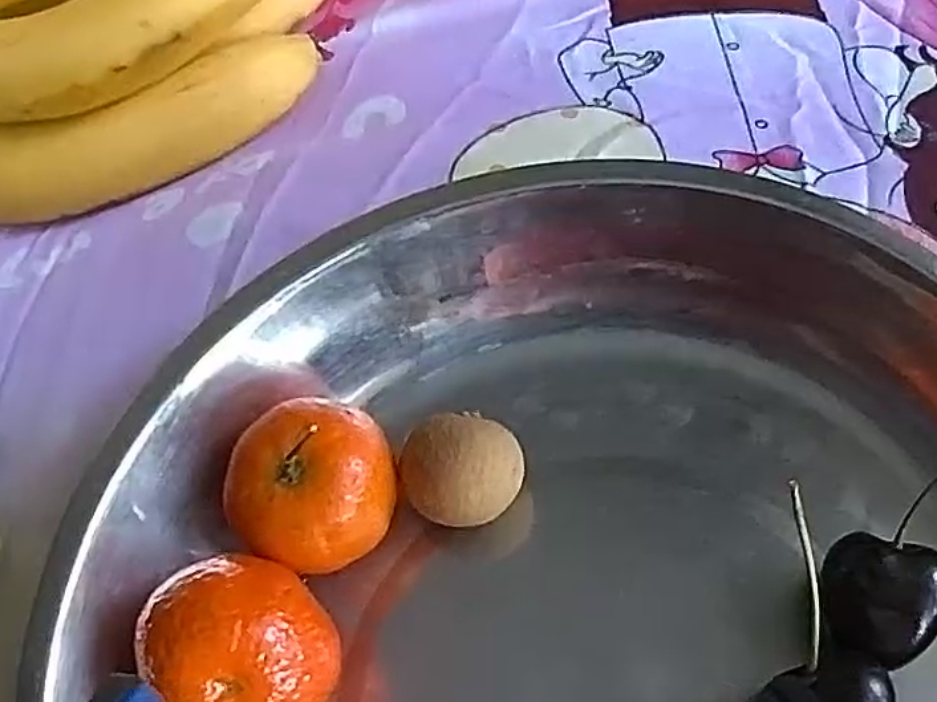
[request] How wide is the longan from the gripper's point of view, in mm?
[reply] I'd put it at 27 mm.
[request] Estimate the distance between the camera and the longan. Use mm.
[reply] The longan sits about 166 mm away.
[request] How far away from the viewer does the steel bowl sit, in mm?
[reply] Depth: 181 mm.
